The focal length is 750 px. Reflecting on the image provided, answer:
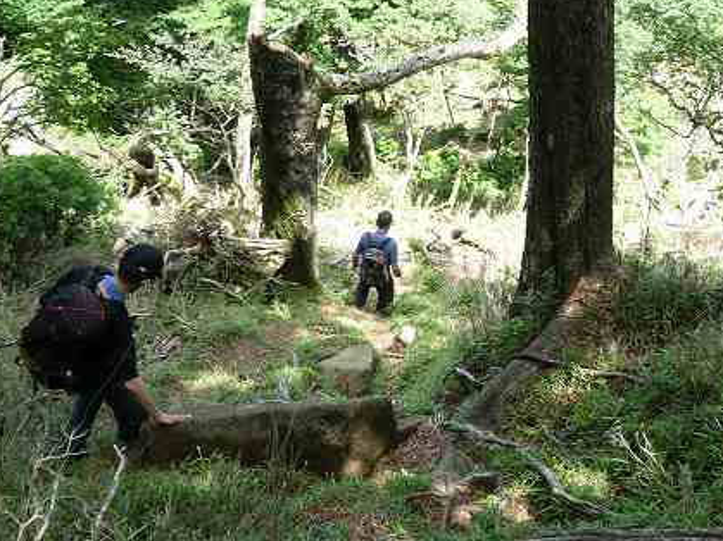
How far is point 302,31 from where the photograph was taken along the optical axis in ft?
52.4

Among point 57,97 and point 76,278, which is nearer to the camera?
point 76,278

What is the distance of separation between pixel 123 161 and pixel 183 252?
570 centimetres

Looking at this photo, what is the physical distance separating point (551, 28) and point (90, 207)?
7.28 m

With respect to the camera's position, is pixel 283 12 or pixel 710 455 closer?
pixel 710 455

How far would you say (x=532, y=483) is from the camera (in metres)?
4.34

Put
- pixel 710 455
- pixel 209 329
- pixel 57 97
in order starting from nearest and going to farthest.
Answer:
pixel 710 455 < pixel 209 329 < pixel 57 97

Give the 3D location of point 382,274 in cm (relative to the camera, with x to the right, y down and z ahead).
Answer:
(30, 5, 995)

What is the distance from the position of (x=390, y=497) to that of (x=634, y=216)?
1253 centimetres

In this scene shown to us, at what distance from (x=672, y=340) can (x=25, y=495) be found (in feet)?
13.2

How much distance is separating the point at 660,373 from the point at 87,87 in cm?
1430

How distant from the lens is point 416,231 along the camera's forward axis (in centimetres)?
1509

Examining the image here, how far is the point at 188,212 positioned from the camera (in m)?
11.5

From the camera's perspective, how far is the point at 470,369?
6.09 metres

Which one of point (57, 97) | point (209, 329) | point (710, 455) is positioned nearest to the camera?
point (710, 455)

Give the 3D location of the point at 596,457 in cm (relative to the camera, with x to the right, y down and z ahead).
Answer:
(139, 111, 433)

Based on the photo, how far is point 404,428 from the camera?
5.66 m

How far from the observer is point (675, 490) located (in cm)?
369

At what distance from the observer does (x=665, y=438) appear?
4.08 m

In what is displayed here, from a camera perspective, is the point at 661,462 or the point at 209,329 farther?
the point at 209,329

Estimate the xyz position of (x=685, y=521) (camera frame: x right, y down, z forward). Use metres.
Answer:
(1.51, 1.17, 3.36)

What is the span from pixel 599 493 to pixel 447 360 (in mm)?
3095

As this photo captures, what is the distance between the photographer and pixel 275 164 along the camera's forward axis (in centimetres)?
958
